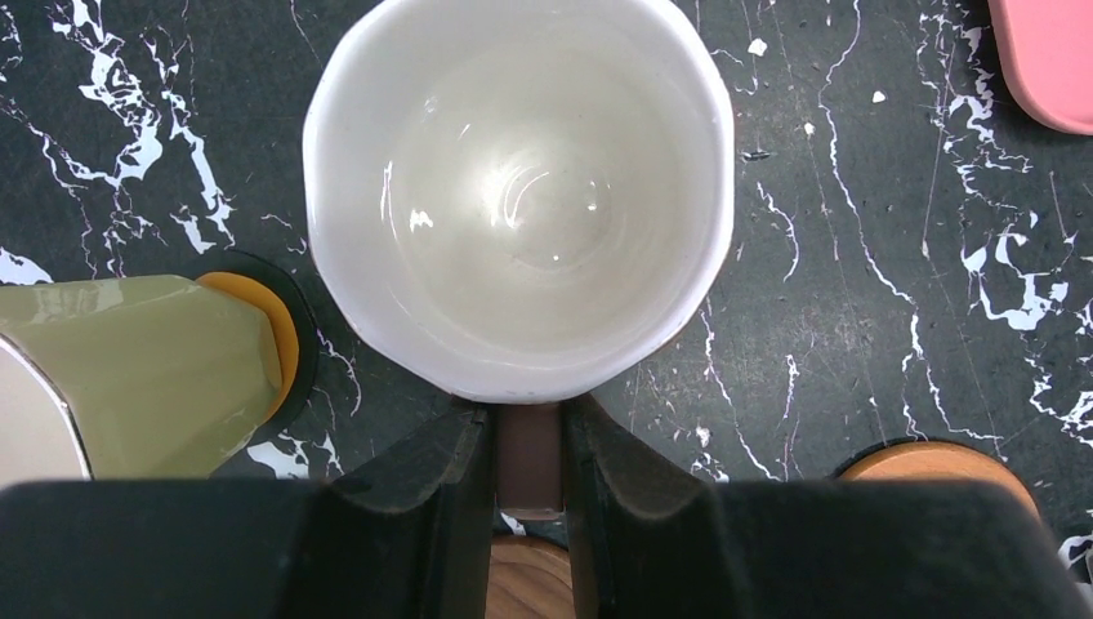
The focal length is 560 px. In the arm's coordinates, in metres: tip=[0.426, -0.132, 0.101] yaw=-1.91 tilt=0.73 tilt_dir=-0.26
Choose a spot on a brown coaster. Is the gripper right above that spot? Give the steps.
Brown coaster: at (529, 592)
Where the gripper would land: (527, 381)
Gap right in the picture ≈ -0.006 m
Gap up in the picture ≈ -0.119 m
Picture right, in the arm's axes = (cos(yaw), sin(yaw)) = (cos(-1.91), sin(-1.91)) = (-0.333, -0.943)
Picture up, in the arm's axes = (-sin(yaw), cos(yaw)) = (0.943, -0.333)
Move = gap right * picture right + gap up * picture up = -0.006 * (-0.333, -0.943) + (-0.119) * (0.943, -0.333) = (-0.110, 0.045) m
New position = tip + move = (0.426, -0.132) + (-0.110, 0.045) = (0.316, -0.087) m
Length of the move = sqrt((-0.110)^2 + 0.045^2) = 0.119 m
Lined up (within 0.02 m)? 0.119 >= 0.02, so no
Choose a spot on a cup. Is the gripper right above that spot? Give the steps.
Cup: at (517, 128)
Where the gripper would land: (527, 381)
Gap right in the picture ≈ -0.003 m
Gap up in the picture ≈ 0.066 m
Picture right, in the arm's axes = (cos(yaw), sin(yaw)) = (cos(-1.91), sin(-1.91)) = (-0.333, -0.943)
Picture up, in the arm's axes = (-sin(yaw), cos(yaw)) = (0.943, -0.333)
Move = gap right * picture right + gap up * picture up = -0.003 * (-0.333, -0.943) + 0.066 * (0.943, -0.333) = (0.063, -0.019) m
New position = tip + move = (0.426, -0.132) + (0.063, -0.019) = (0.489, -0.151) m
Length of the move = sqrt(0.063^2 + (-0.019)^2) = 0.066 m
Lined up (within 0.02 m)? 0.066 >= 0.02, so no
